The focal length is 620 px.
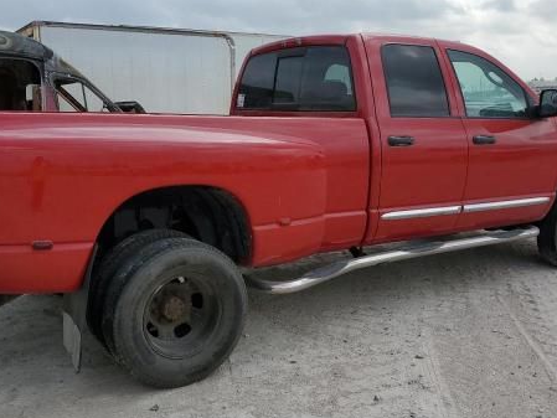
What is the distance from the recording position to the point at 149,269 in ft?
10.0

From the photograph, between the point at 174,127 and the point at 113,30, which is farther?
the point at 113,30

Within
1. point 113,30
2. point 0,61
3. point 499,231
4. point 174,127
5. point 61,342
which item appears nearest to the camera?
point 174,127

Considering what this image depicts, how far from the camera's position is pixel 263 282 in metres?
3.81

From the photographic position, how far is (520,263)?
231 inches

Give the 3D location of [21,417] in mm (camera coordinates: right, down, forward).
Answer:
(-1274, 1034, 3007)

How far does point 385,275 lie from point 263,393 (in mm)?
2384

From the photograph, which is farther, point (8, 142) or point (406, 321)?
point (406, 321)

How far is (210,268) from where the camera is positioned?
328cm

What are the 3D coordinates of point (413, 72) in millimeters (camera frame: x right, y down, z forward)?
(966, -977, 4491)

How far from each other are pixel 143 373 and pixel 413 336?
6.13ft

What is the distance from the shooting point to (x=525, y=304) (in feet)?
15.7

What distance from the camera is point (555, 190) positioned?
5.45 m

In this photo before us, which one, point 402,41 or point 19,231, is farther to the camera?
point 402,41

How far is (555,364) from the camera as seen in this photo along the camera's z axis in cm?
372

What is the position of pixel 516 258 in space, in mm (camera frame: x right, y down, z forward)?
(2286, 478, 6049)

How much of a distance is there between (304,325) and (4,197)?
229 cm

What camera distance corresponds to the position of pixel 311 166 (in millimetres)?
3665

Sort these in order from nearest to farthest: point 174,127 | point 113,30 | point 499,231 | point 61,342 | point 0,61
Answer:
point 174,127
point 61,342
point 499,231
point 0,61
point 113,30

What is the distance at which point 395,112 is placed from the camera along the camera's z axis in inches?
169

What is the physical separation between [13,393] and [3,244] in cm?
97

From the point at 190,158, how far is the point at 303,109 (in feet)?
5.26

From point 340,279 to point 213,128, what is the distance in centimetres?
241
